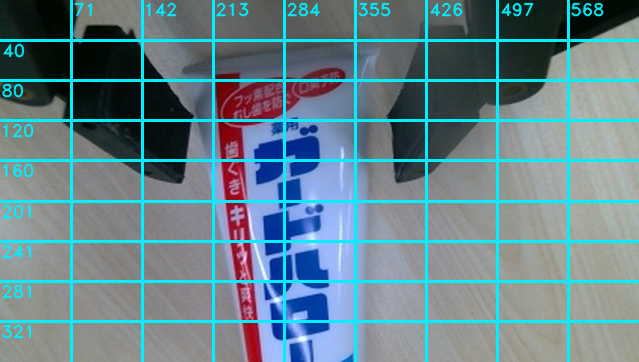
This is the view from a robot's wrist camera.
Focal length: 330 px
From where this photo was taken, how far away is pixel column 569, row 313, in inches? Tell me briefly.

Looks like 5.3 inches.

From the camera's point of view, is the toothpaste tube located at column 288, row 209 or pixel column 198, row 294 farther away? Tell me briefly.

It's pixel column 198, row 294.

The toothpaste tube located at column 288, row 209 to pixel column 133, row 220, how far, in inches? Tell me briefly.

About 2.7 inches.

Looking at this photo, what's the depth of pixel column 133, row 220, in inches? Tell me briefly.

That's 5.0 inches.

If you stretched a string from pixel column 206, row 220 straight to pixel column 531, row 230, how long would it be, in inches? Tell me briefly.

5.0 inches

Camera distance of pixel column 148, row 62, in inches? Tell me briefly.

3.1 inches, roughly.

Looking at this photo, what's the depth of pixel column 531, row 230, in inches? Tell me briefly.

Its depth is about 5.0 inches.

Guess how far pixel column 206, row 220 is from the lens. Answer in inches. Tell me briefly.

Somewhere near 5.0 inches.

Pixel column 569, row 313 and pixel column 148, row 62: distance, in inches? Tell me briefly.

Around 7.0 inches.

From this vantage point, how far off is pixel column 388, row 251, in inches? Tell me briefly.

Depth: 5.0 inches.

